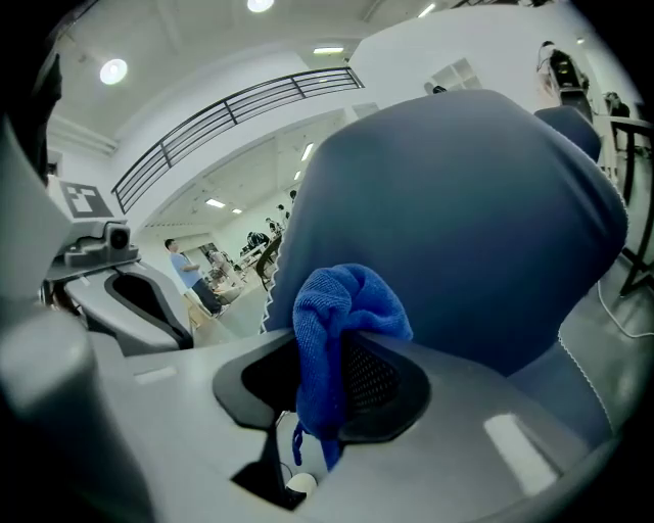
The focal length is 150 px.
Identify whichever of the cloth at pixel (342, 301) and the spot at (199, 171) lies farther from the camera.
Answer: spot at (199, 171)
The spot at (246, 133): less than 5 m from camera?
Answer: yes
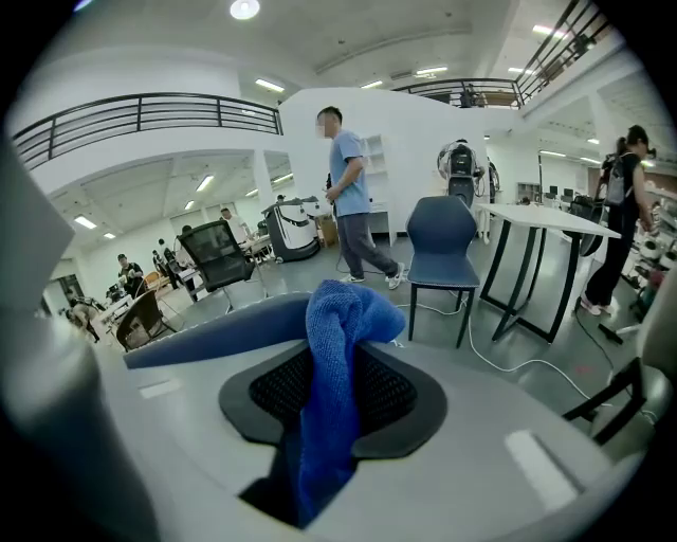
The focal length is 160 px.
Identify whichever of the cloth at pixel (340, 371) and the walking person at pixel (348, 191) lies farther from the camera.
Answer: walking person
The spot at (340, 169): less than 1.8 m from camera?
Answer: yes
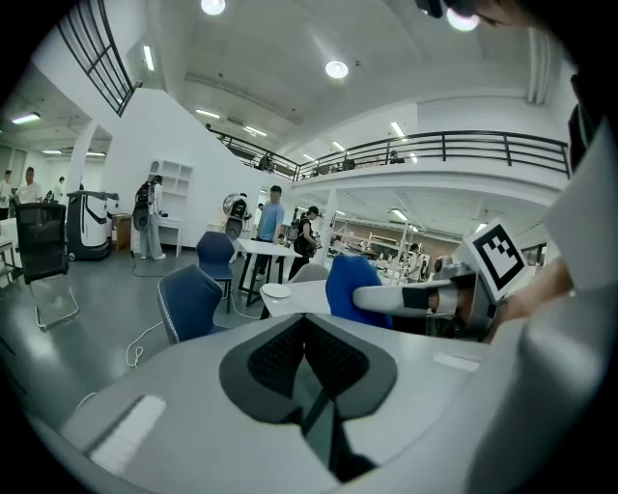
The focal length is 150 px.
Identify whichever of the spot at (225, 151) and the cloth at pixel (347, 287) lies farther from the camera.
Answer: spot at (225, 151)
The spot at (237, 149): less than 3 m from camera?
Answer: no
